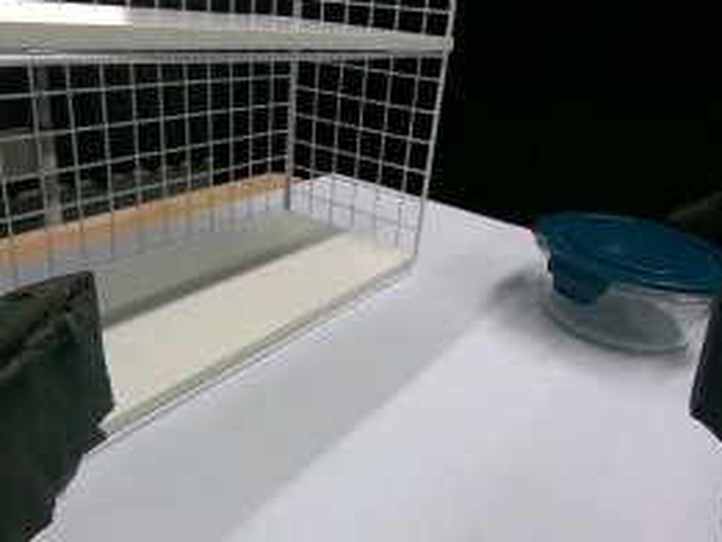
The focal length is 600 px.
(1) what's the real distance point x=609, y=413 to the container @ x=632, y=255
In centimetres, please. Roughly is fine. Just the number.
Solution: 14
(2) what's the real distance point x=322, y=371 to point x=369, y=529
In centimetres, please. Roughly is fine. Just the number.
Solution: 13
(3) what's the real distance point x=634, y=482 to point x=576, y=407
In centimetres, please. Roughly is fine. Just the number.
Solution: 6
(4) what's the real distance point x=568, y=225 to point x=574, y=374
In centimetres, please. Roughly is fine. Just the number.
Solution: 14
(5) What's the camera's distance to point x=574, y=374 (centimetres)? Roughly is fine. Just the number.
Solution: 42
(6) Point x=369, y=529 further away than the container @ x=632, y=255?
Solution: No.
